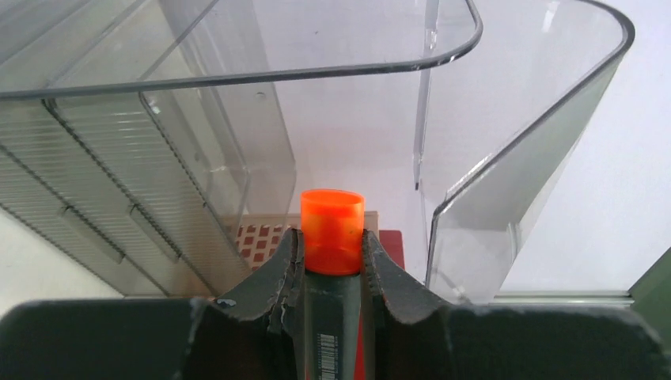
From the camera's viewpoint, the closer of the spot at pixel (x=375, y=93) and the spot at pixel (x=253, y=186) is the spot at pixel (x=375, y=93).
The photo places the spot at pixel (x=294, y=312) at a depth of 3.5 inches.
From the camera's viewpoint, the closer of the spot at pixel (x=568, y=206) and the spot at pixel (x=54, y=268) is the spot at pixel (x=54, y=268).
